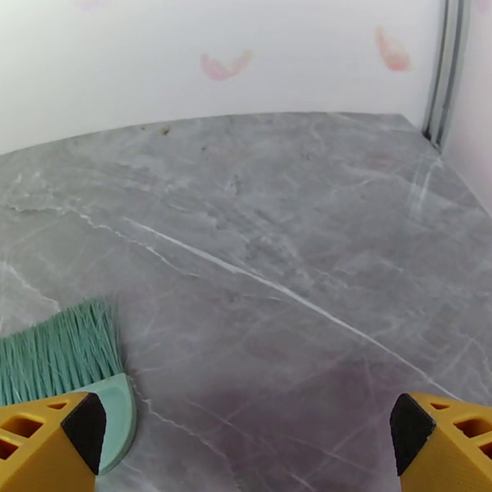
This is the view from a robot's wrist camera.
1. Left/right offset of the brush at (50, 363) with respect to the end effector?
[A] 13 cm to the right
[B] 13 cm to the left
[B]
2. What's the distance from my viewpoint to the brush at (50, 363)?
[A] 4 cm
[B] 9 cm
[C] 2 cm
[D] 19 cm
[D]
